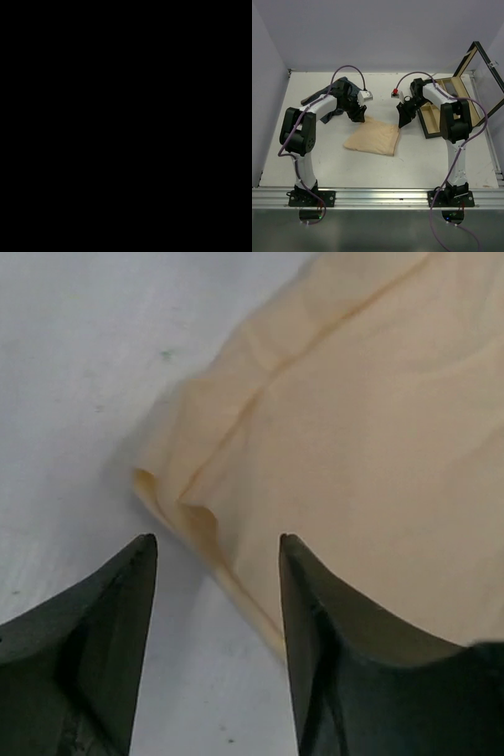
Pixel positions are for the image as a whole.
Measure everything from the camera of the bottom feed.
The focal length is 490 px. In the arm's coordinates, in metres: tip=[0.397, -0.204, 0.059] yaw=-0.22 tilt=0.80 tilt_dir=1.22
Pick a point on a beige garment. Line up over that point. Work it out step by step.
Beige garment: pixel (425, 446)
Going straight down, the gripper lands at: (209, 519)
Gap right in the image ≈ 0.091 m
Gap up in the image ≈ 0.029 m
Image right, in the arm's axes = (cos(yaw), sin(yaw)) = (cos(-0.22), sin(-0.22)) = (0.976, -0.218)
Image up, in the arm's axes = (-sin(yaw), cos(yaw)) = (0.218, 0.976)
Move = gap right × image right + gap up × image up = 0.091 × (0.976, -0.218) + 0.029 × (0.218, 0.976) = (0.095, 0.008) m
Goal = tip + move = (0.397, -0.204) + (0.095, 0.008) = (0.492, -0.196) m
Length of the move = √(0.095² + 0.008²) = 0.095 m
Already lined up (within 0.02 m)? 0.095 ≥ 0.02, so no
